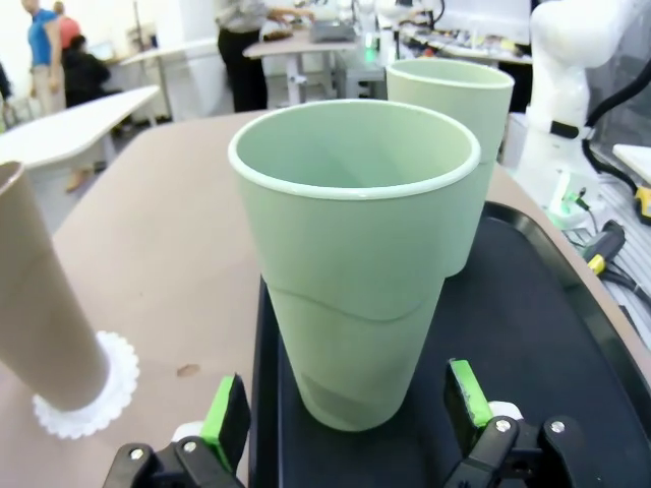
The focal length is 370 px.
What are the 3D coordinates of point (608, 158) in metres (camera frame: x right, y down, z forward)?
(2.614, -0.846, 2.615)

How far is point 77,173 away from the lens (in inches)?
107.33

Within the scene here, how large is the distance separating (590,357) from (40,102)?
10.906 feet

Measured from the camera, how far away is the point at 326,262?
107 millimetres

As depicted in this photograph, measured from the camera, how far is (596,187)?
587mm

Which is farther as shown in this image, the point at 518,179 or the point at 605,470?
the point at 518,179

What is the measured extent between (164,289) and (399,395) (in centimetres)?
21.8

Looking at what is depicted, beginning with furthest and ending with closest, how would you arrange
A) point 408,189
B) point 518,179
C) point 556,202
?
1. point 518,179
2. point 556,202
3. point 408,189

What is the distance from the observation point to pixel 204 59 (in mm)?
3210

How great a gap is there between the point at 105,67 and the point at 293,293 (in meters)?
3.95

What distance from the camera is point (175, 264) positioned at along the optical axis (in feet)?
1.07

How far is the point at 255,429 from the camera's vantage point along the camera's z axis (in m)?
0.19

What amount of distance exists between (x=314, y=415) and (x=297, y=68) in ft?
6.19

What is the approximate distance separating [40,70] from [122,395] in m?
3.08

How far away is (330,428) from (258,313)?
9.8 centimetres

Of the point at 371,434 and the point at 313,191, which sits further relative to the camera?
the point at 371,434

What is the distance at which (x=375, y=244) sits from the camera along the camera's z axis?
0.333 ft

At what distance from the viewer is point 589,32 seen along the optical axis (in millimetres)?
375

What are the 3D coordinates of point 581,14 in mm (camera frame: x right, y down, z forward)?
(388, -355, 376)

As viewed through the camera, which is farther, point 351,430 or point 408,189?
point 351,430

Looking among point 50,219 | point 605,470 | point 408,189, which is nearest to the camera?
point 408,189

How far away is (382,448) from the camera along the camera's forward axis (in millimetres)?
186

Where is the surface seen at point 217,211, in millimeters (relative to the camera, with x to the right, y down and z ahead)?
(-117, -42, 394)
